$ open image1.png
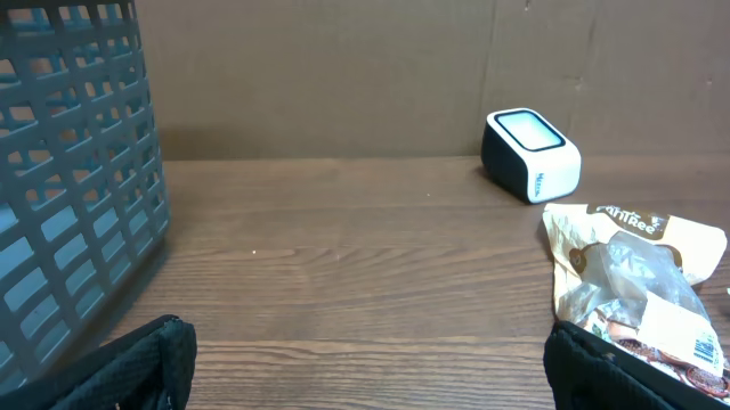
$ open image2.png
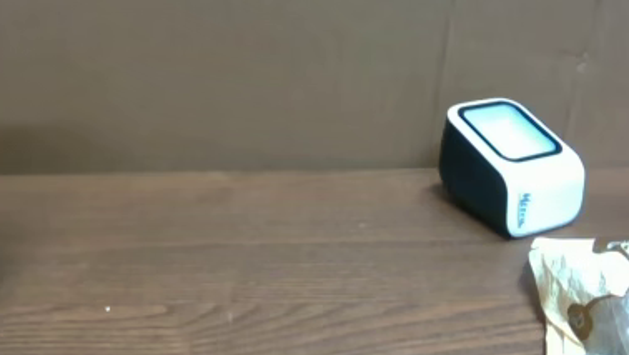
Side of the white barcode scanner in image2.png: right.
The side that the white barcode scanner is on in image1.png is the right.
